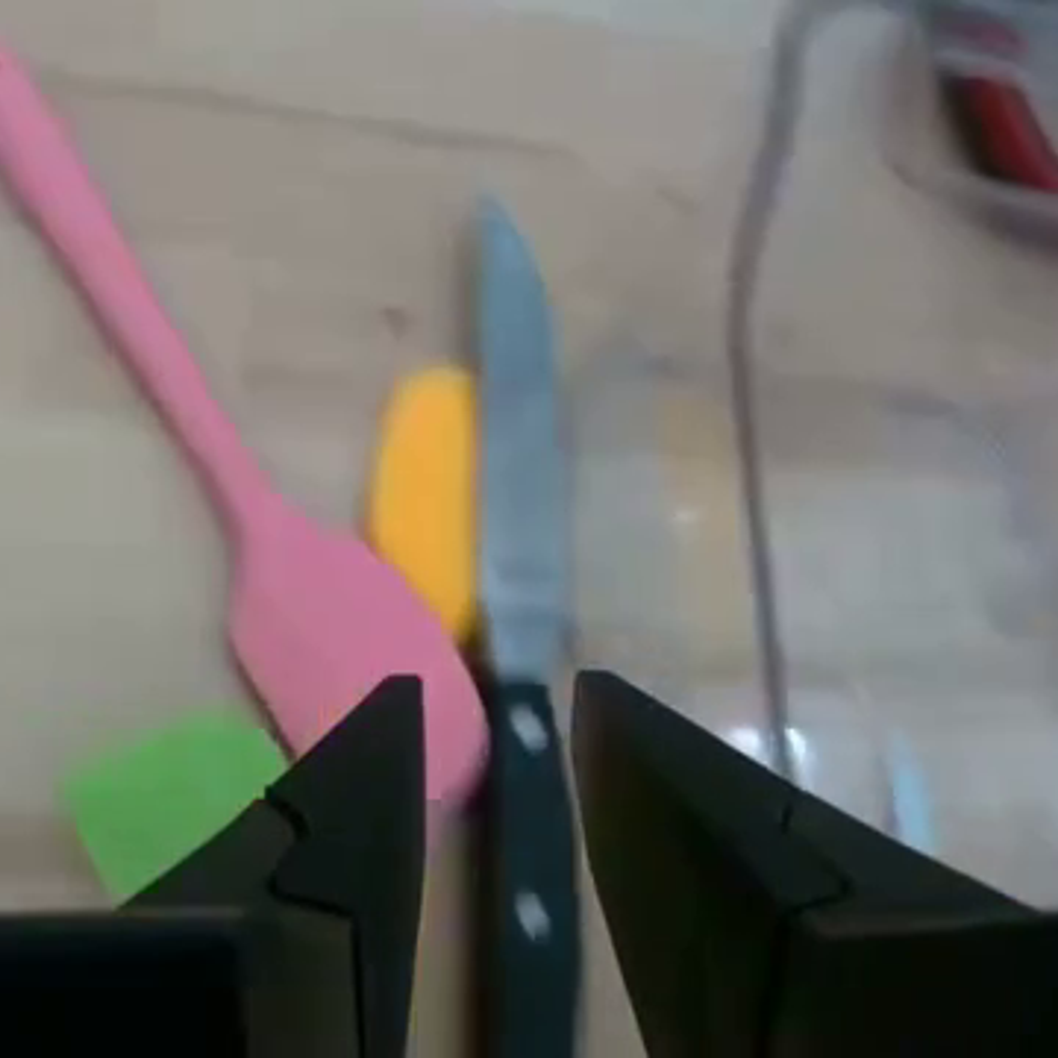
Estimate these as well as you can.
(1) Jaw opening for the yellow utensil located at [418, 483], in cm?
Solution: 2.5 centimeters
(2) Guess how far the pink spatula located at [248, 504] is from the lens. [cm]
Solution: 21.1 centimeters
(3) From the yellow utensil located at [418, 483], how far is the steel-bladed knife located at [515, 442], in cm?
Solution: 2.8 centimeters
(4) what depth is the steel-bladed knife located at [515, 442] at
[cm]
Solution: 23.3 centimeters
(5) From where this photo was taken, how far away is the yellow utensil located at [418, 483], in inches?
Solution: 8.8 inches
